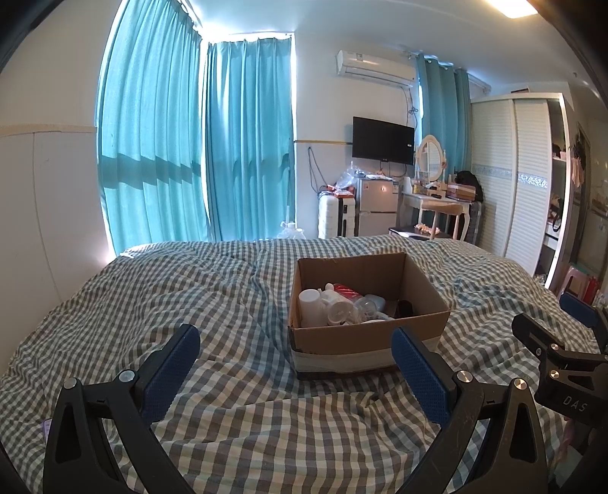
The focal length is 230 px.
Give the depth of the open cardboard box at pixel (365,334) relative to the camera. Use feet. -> about 0.9 ft
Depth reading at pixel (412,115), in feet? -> about 6.6 ft
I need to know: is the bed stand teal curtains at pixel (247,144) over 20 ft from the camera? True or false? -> false
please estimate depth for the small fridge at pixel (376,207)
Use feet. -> about 6.7 ft
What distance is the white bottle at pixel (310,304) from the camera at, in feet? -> about 1.1 ft
